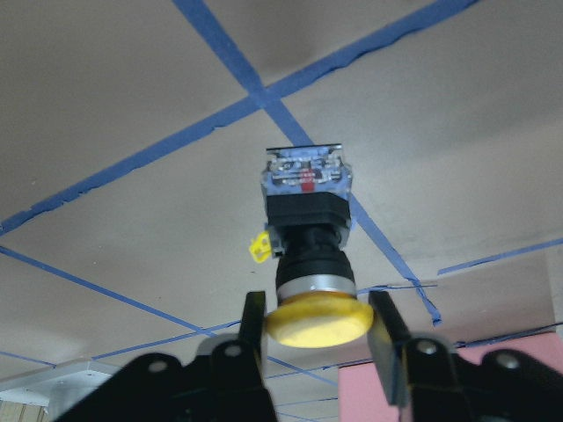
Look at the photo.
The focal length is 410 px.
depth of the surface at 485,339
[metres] About 0.533 m
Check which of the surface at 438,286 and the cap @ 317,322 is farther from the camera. The surface at 438,286
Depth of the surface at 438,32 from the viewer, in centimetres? About 17.4 cm
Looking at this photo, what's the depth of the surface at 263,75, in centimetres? About 18.7 cm
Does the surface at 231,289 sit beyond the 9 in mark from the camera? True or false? True
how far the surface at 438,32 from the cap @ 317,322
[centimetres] About 13.0 cm
